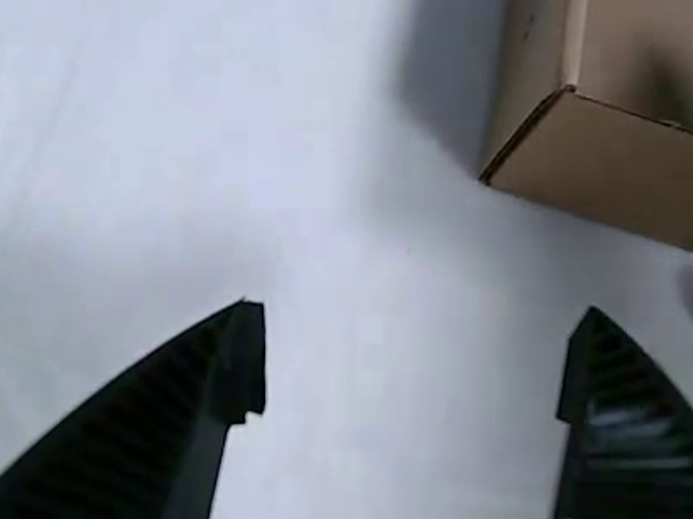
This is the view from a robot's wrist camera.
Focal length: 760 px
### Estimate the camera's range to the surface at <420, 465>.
193 mm

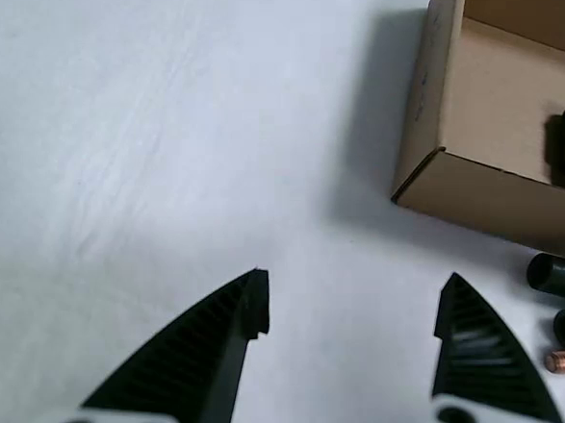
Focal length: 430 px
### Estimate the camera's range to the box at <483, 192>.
196 mm

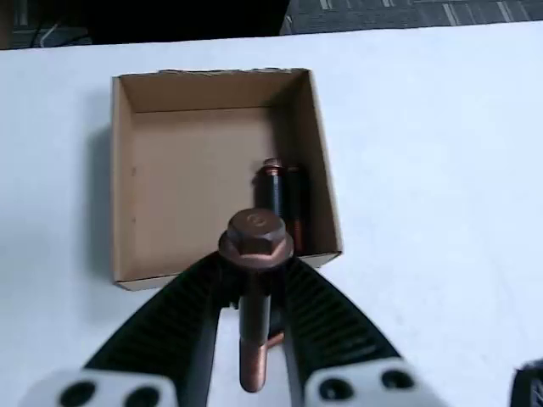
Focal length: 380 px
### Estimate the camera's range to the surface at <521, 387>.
172 mm

